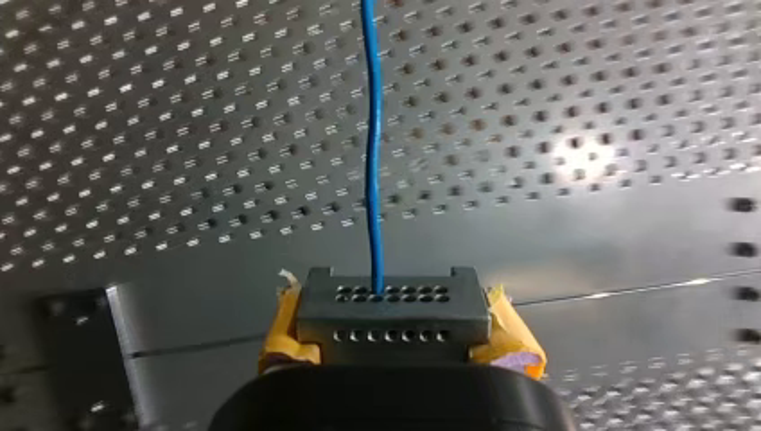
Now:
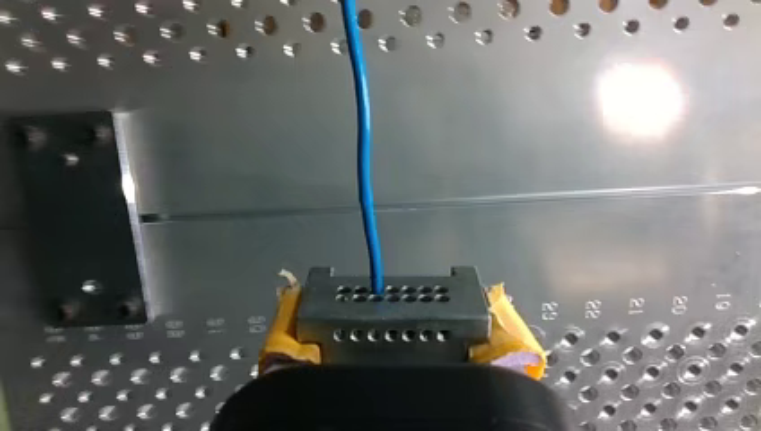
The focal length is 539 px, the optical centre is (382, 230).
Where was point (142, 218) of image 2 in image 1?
[133, 355]
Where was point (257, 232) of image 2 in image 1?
[212, 355]
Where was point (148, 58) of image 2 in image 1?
[128, 251]
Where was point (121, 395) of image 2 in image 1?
out of view
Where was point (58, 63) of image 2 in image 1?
[66, 259]
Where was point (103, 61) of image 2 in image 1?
[97, 255]
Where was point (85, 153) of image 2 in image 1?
[89, 316]
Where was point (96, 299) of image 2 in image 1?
[102, 417]
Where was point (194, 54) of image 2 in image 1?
[161, 246]
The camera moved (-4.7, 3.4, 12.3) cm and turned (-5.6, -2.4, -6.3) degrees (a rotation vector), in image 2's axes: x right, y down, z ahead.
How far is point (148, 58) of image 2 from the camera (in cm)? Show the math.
Match in image 1: (128, 251)
Lens distortion: small
Without the rotation = (128, 251) rotated by (5.6, 2.4, 6.3) degrees = (156, 172)
Parallax in y = 172 - 58 = 114 px
Pixels from centre = 172 - 230 = -58 px
Depth = (focal length · move down - pixels from centre · move ahead) / parallax = (539 · 3.4 - (-58) · 12.3) / 114 = (1832.6 - (-713.4)) / 114 = 2546 / 114 = 22.3 cm
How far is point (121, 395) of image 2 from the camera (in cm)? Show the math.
Match in image 1: out of view, so can't triangulate
Depth by eye ≈ 27.4 cm
